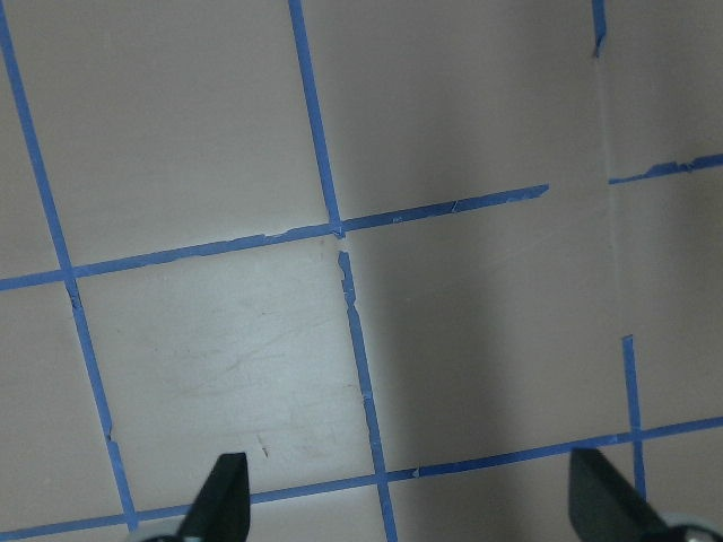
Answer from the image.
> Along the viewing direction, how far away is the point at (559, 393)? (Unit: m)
0.481 m
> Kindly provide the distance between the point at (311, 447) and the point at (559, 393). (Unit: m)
0.235 m
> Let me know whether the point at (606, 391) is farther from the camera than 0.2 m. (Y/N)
Y
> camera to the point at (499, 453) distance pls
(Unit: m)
0.490 m
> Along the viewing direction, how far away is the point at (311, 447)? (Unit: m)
0.487 m
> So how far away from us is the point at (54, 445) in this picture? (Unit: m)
0.484 m
